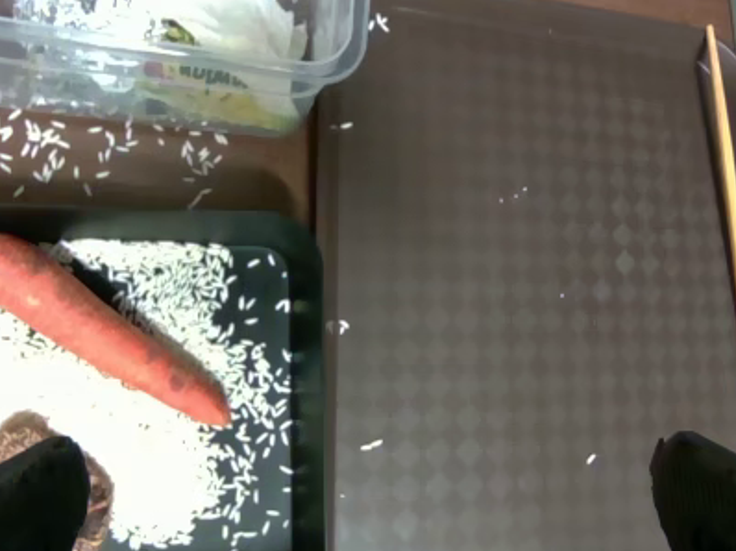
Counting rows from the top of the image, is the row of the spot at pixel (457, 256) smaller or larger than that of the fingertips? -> The row number is smaller for the spot at pixel (457, 256).
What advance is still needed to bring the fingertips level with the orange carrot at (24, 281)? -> 15.0 centimetres from the fingertips.
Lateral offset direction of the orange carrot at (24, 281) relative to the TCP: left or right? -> Left, that's it.
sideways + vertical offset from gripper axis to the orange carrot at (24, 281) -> Shift 14.6 centimetres left and 4.9 centimetres down.
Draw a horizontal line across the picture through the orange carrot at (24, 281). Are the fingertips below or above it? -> In the picture, the fingertips are below the orange carrot at (24, 281).
